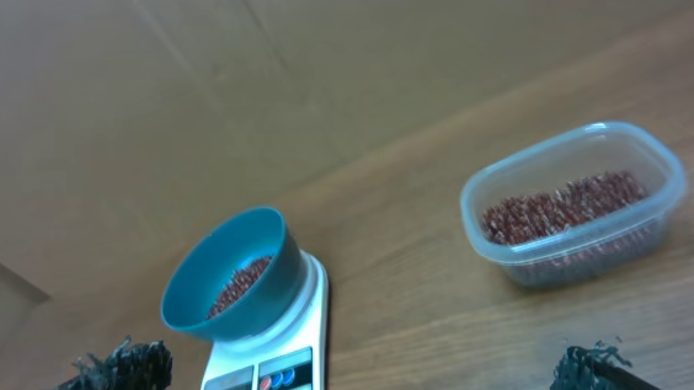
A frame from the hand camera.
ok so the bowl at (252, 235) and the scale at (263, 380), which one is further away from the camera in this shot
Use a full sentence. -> Of the bowl at (252, 235) and the scale at (263, 380), the one sitting further away is the bowl.
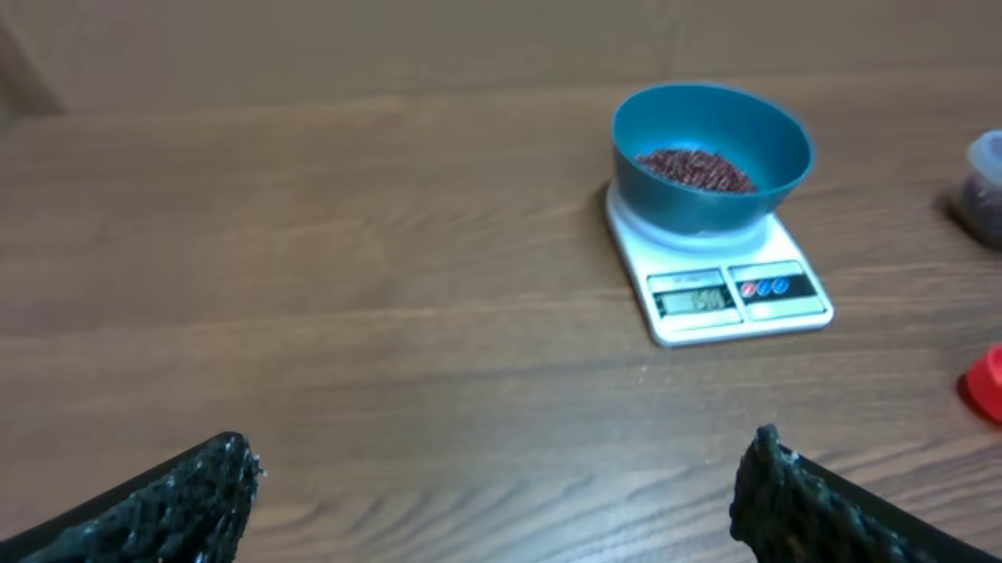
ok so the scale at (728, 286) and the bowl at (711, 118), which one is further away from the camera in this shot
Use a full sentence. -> Of the scale at (728, 286) and the bowl at (711, 118), the one sitting further away is the bowl.
